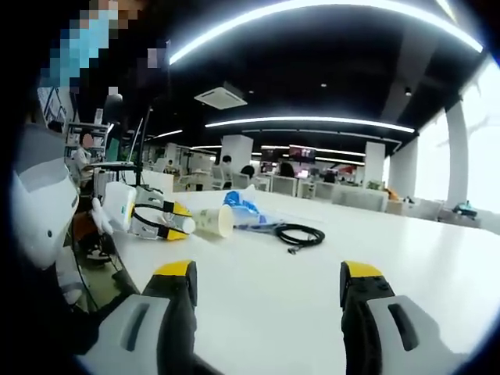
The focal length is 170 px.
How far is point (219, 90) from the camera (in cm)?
302.6
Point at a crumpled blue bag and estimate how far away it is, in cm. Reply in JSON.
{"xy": [241, 208], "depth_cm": 42.9}
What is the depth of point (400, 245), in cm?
36.5
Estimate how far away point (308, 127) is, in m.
4.446
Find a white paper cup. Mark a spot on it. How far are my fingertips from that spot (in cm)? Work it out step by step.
Where the fingertips would meet: pixel (277, 257), depth ≈ 12.8 cm
White paper cup: pixel (214, 220), depth ≈ 34.6 cm
Ahead = object depth - fingertip depth = 34.6 - 12.8 = 21.8 cm
Right of the fingertips ≈ -11.8 cm
Down from the fingertips ≈ 1.1 cm
Total distance = sqrt(ahead^2 + right^2 + down^2) = sqrt(21.8^2 + (-11.8)^2 + 1.1^2) = 24.8 cm
